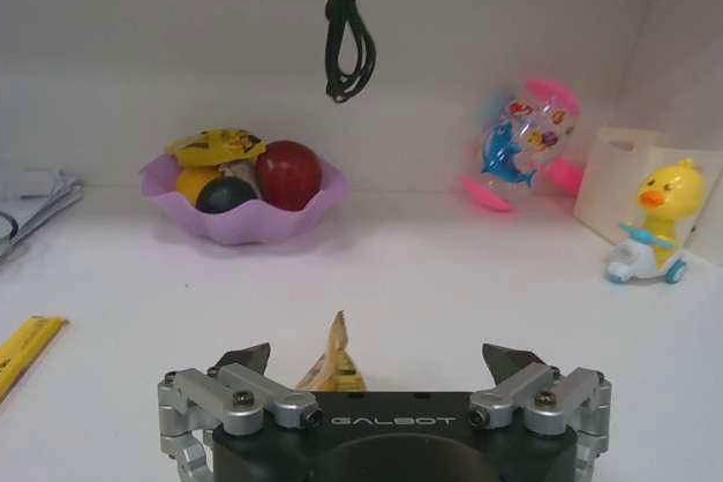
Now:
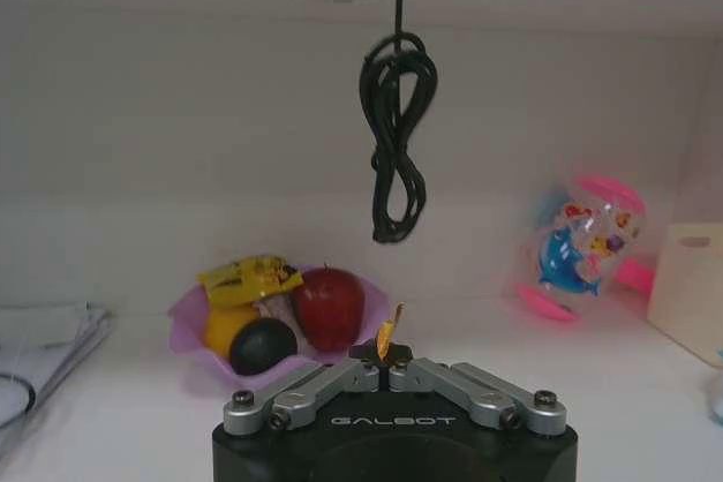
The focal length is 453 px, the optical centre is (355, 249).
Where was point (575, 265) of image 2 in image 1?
[513, 157]
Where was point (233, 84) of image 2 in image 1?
out of view
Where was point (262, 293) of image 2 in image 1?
[227, 158]
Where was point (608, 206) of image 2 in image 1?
[547, 107]
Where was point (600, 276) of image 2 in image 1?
[534, 168]
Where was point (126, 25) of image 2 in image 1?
out of view
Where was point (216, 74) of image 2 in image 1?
out of view
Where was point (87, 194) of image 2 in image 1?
[57, 59]
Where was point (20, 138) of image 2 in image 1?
out of view
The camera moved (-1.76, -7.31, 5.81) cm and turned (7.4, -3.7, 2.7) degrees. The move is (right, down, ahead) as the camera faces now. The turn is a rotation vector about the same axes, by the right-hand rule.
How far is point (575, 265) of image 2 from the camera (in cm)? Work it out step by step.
Match in image 1: (513, 157)
Lens distortion: small
Corrected for the turn = (513, 157) rotated by (-7.4, 3.7, -2.7) degrees = (540, 207)
Disparity in y = 207 - 265 = -58 px
Pixels from centre = 207 - 249 = -42 px
Depth = (focal length * move down - pixels from centre * move ahead) / disparity = (453 * (-7.31) - (-42) * 5.81) / (-58) = (-3311.43 - (-244.02)) / (-58) = -3067.41 / (-58) = 52.9 cm
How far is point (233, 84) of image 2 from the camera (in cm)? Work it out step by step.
Match in image 1: out of view, so can't triangulate
Estimated depth ~ 49.0 cm
